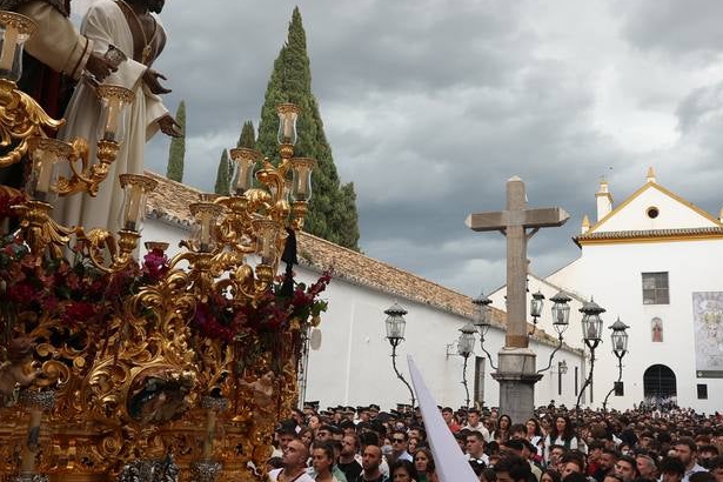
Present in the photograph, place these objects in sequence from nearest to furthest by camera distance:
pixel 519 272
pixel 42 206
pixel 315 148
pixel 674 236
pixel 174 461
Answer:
pixel 42 206, pixel 174 461, pixel 519 272, pixel 315 148, pixel 674 236

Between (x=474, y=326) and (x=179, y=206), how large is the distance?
13.3 m

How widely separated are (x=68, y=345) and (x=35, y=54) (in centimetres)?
133

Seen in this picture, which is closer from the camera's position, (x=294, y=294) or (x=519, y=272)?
(x=294, y=294)

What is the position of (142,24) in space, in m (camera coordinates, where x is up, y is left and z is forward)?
(1.08, 1.08, 3.87)

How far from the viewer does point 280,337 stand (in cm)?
342

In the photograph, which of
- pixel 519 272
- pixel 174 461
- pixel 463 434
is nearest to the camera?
pixel 174 461

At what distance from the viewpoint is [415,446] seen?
9.79 meters

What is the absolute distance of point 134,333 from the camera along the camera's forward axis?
276cm

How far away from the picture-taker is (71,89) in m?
3.77

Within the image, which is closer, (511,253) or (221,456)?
(221,456)

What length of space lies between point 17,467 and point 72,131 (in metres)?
1.55

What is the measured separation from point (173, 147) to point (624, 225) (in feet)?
75.2

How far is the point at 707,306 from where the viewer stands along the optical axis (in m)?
36.5

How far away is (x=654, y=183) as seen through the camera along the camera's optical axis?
3940 centimetres

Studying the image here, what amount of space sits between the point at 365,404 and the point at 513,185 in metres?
9.26

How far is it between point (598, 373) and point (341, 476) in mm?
34175

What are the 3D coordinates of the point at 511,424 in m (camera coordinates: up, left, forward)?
(-3.38, -2.79, 13.83)

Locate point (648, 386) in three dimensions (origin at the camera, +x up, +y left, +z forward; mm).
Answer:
(-7352, -14552, 37617)

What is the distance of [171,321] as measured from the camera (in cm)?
282

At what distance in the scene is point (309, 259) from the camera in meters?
20.8

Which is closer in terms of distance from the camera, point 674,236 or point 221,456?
point 221,456

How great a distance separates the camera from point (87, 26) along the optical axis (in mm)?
3509
